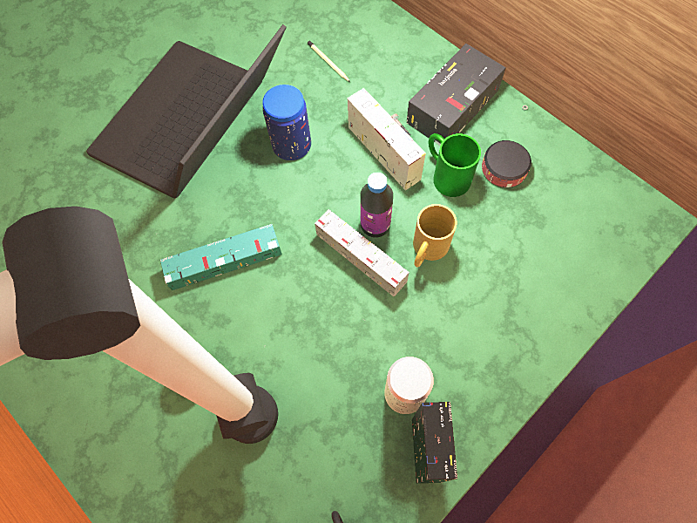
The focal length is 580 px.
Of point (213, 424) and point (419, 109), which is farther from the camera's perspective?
point (419, 109)

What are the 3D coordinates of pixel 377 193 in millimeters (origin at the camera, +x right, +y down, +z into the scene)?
(46, -108, 916)

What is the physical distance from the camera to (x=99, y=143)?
111.9cm

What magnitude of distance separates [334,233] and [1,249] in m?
0.608

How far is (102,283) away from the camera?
33.8cm

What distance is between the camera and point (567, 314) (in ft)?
3.211

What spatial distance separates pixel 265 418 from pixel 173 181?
1.645ft

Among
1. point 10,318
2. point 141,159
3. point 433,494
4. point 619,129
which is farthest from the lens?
point 619,129

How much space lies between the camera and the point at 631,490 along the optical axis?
37.09 inches

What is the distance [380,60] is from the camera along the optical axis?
1.194 meters

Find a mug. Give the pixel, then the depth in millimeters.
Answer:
[456,156], 1065 millimeters

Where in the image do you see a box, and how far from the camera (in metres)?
(362, 253), 0.978 metres

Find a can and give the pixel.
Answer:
[506,163]

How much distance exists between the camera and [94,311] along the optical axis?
32.6cm

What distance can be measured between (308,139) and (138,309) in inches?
28.78

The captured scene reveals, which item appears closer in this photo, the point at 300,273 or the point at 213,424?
the point at 213,424

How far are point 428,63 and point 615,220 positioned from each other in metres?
0.482

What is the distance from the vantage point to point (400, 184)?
3.539 feet

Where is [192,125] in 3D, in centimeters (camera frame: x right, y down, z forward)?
(-30.3, -26.6, 112.9)

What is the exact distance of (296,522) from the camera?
34.12 inches
